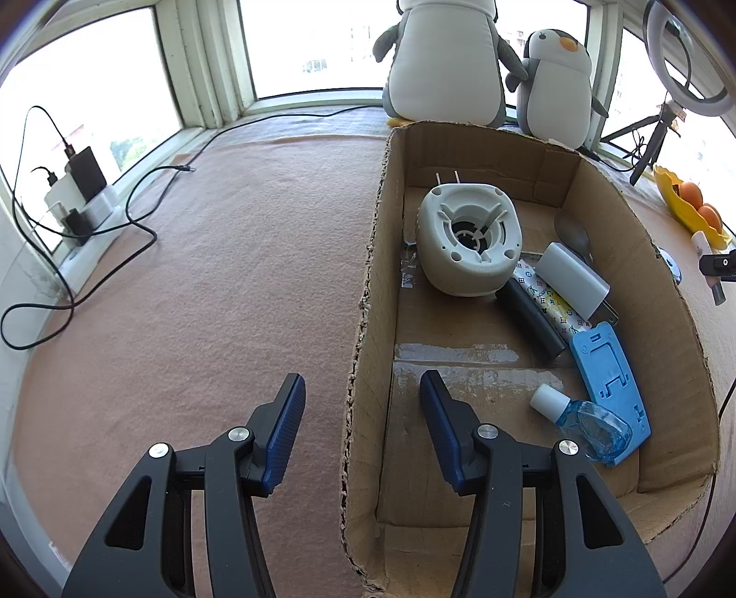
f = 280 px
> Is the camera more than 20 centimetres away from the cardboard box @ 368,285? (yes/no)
no
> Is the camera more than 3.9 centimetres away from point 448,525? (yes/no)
yes
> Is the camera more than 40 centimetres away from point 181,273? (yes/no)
no
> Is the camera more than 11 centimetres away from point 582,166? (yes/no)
yes
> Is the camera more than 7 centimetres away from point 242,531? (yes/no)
no
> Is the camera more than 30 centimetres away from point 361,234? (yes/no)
no
